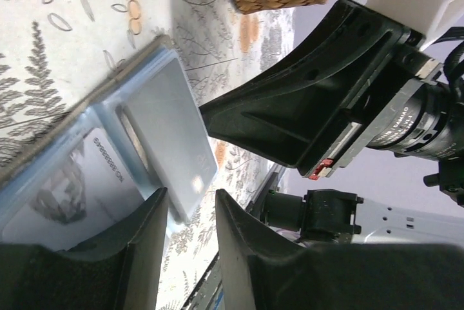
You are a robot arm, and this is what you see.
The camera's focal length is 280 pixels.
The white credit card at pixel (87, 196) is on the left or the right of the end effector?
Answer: left
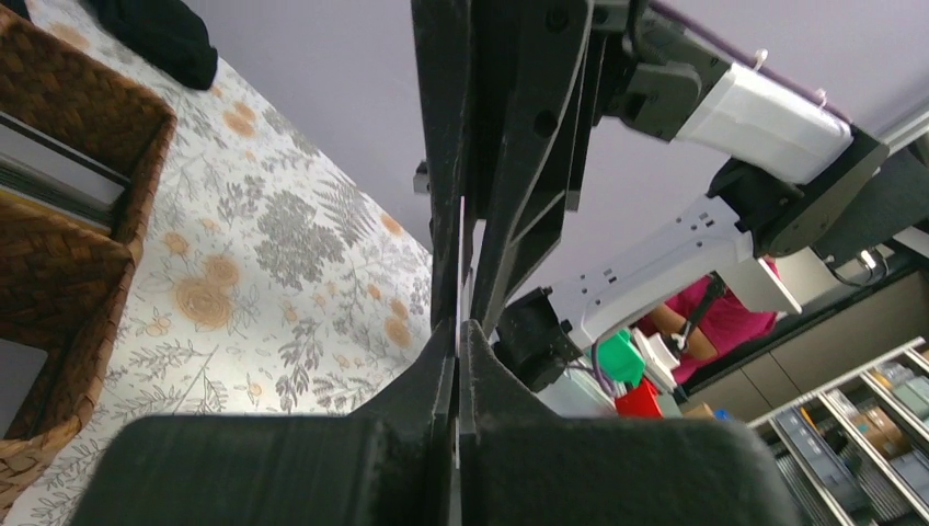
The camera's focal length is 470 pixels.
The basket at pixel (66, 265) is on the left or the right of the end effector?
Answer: left
